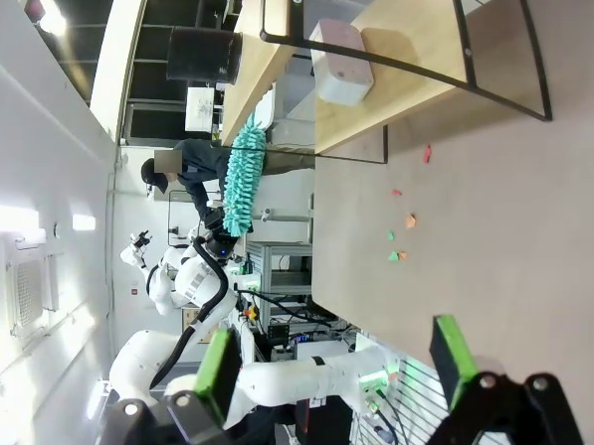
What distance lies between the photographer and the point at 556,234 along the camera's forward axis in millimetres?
355

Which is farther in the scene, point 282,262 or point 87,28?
point 87,28

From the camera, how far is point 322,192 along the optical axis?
1.029m

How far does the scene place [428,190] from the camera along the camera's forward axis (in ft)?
1.967

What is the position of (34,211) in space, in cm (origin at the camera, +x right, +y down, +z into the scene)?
(-228.3, -11.1, 257.5)

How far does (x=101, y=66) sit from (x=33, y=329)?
4.277 metres

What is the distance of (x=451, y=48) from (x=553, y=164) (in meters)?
0.192

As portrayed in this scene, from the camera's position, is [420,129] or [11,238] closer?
[420,129]

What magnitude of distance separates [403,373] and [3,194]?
272.8 cm

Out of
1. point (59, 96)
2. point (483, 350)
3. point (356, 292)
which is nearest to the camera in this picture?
point (483, 350)

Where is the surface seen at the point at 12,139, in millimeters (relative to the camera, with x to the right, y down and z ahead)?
(-2124, -638, 2066)

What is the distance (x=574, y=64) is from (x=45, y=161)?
11.948 ft

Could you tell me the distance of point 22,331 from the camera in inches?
88.13

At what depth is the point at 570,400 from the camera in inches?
11.75

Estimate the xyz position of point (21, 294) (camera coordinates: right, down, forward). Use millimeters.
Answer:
(-2231, 578, 2294)

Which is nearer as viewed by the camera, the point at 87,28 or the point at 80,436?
the point at 80,436

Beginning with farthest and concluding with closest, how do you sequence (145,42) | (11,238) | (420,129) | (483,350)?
1. (145,42)
2. (11,238)
3. (420,129)
4. (483,350)

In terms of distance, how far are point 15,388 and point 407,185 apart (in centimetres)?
302.8

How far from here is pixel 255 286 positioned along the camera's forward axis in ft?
7.945

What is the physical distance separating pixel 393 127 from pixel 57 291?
3628 millimetres

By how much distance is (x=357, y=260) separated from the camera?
0.833m

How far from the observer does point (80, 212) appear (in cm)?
390.1

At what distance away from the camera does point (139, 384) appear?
30.82 inches
